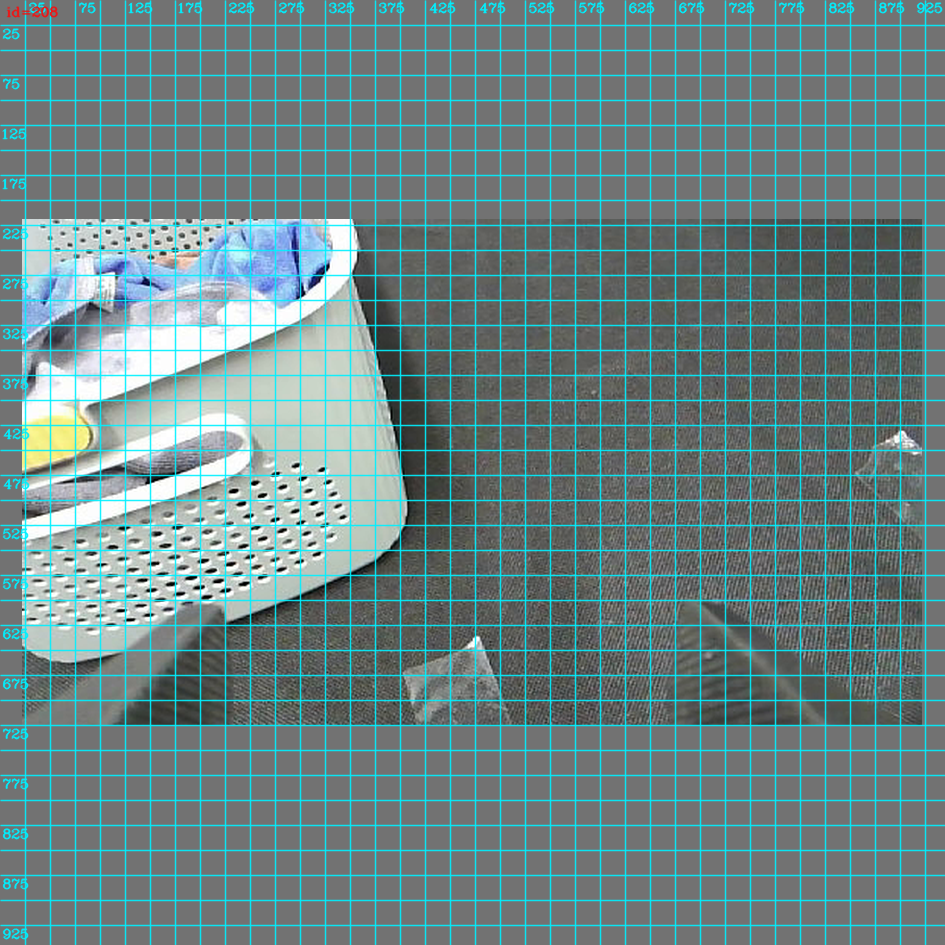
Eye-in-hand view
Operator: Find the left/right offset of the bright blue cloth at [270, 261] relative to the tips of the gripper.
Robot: 11.6 cm to the left
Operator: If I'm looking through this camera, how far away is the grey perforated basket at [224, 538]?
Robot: 37.5 cm
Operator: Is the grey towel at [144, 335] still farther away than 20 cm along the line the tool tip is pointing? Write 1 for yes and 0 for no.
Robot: 1
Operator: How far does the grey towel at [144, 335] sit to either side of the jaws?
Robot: 18.5 cm to the left
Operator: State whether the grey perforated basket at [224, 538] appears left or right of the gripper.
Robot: left
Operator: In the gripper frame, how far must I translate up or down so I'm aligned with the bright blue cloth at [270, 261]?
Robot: 1.6 cm up
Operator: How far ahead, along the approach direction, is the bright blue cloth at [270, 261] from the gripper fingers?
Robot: 42.8 cm
